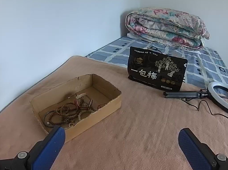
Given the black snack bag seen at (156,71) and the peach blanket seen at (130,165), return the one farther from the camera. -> the black snack bag
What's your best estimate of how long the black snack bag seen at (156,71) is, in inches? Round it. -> roughly 9 inches
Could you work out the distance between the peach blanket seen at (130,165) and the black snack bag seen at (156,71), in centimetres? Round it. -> roughly 37 centimetres
